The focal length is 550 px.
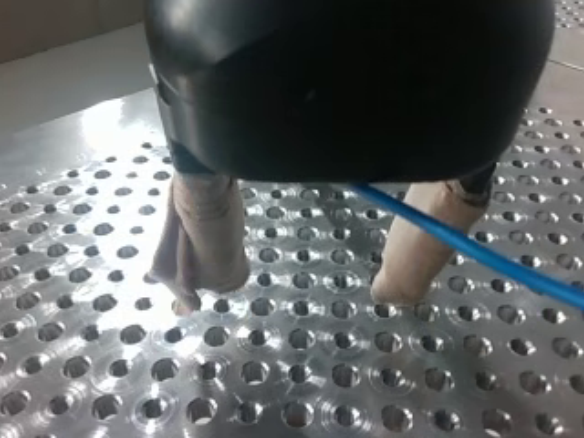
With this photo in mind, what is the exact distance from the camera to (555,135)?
288mm

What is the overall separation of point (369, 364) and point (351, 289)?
0.034 m

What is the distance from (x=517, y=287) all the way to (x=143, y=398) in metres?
0.133

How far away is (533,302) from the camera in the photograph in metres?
0.194

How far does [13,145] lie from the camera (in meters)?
0.292

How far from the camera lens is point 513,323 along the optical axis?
186 millimetres

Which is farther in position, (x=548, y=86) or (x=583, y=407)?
(x=548, y=86)

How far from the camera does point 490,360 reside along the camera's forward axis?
0.570 feet

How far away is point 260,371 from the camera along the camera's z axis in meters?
0.172

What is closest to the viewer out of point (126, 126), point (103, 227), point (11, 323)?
point (11, 323)

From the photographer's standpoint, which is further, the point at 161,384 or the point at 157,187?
the point at 157,187

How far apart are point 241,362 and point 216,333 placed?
16 millimetres

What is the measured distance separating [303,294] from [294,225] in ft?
0.135

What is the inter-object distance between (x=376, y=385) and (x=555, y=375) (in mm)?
55

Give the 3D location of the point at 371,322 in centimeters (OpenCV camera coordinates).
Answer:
(2.7, 3.5, 18.8)

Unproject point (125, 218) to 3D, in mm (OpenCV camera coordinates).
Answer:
(-72, 0, 239)

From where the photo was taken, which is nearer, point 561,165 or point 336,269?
point 336,269

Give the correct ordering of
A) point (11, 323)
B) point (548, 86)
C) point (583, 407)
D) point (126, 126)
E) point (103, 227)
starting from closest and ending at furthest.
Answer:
point (583, 407), point (11, 323), point (103, 227), point (126, 126), point (548, 86)

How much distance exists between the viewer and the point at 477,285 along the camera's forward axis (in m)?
0.201

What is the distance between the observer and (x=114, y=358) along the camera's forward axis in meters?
0.178

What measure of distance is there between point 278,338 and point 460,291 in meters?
0.069

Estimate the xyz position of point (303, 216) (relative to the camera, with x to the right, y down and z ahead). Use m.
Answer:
(0.005, -0.001, 0.237)

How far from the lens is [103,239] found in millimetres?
228
